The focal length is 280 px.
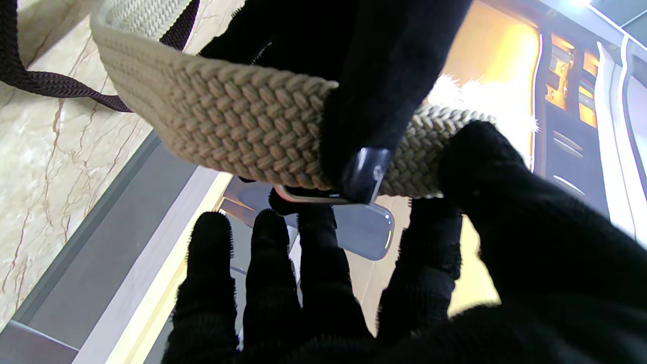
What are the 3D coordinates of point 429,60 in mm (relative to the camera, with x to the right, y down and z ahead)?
(29, -33, 74)

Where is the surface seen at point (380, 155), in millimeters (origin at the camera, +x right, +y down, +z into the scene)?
(16, -7, 78)

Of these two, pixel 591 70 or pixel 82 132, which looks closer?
pixel 82 132

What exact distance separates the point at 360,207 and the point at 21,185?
373mm

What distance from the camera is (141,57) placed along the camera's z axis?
0.281 ft

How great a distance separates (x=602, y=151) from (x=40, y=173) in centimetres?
94.1

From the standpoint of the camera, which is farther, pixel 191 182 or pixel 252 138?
pixel 191 182

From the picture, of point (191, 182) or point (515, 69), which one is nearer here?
point (191, 182)

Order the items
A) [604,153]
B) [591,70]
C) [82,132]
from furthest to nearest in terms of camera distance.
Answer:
[591,70] > [604,153] > [82,132]

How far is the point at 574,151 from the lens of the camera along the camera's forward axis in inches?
22.67

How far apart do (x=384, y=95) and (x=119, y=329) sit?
15.92 inches

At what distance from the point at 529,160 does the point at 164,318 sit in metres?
0.667

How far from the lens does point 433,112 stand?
9.2 centimetres

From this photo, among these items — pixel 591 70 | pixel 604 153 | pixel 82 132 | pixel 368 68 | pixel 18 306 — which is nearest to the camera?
pixel 368 68

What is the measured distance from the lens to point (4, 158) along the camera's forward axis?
208 millimetres

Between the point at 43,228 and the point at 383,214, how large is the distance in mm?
417

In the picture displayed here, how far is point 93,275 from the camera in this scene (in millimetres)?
334

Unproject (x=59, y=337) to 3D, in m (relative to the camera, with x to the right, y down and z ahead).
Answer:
(-0.298, 0.176, 0.306)

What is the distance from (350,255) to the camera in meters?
0.398

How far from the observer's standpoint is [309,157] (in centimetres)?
7.7

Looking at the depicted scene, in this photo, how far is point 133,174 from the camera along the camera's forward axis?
1.266 ft

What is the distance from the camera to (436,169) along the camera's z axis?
94mm

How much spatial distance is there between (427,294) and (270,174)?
6.8 centimetres
